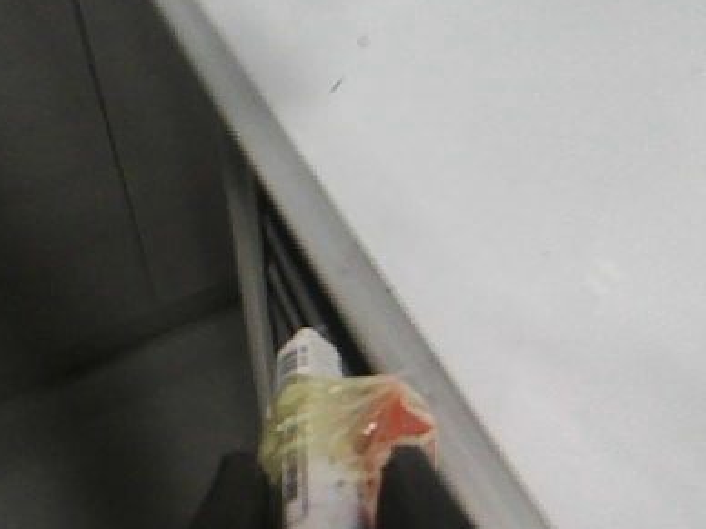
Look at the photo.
> Quick one: the surface at column 546, row 517 nearer the lens than the surface at column 344, row 384? Reply YES or NO.
NO
> Quick one: the surface at column 70, row 269 nearer the lens than the surface at column 262, row 82? Reply YES or NO.
NO
> Quick one: the surface at column 166, row 459 nearer the lens than the surface at column 566, row 497? Reply YES or NO.
NO
> Guess how far the surface at column 20, row 239 is from the lens. In centimeters, please.
about 115.7 cm
> What is the distance between the surface at column 344, row 384 and the surface at column 70, row 269, measured point to point, in centimeters?
about 118.5 cm
